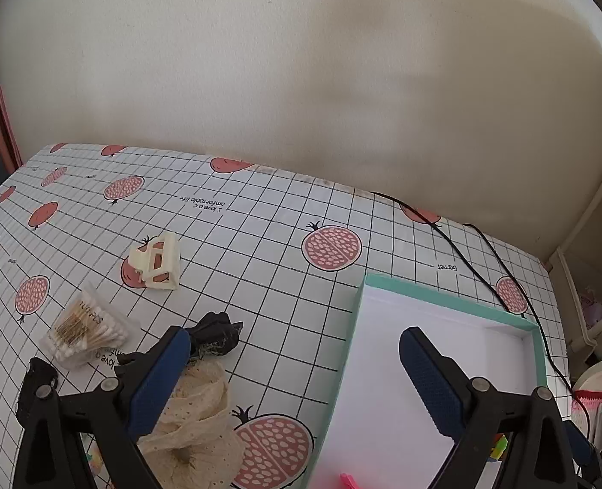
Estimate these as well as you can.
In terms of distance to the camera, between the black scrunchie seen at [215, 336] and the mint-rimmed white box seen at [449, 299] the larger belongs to the mint-rimmed white box.
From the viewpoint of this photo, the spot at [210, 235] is 28 centimeters away.
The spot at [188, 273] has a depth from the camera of 24 centimeters.
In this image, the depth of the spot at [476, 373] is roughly 19 centimeters.
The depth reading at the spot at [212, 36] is 31 centimeters.
